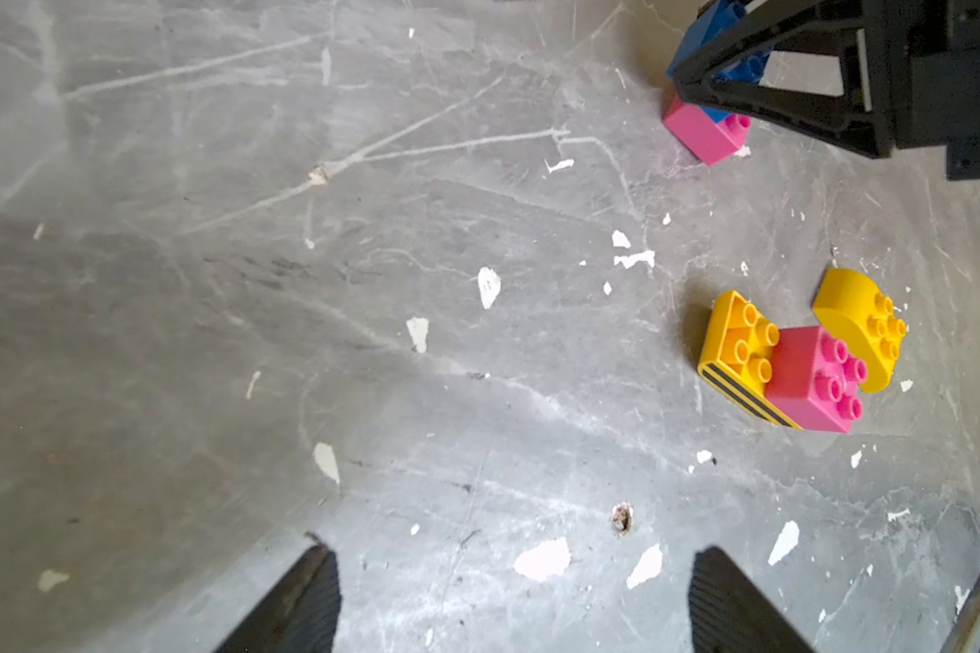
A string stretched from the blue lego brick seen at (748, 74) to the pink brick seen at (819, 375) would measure 114 mm.
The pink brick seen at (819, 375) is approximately 38 mm in width.
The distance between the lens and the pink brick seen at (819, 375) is 204 mm.
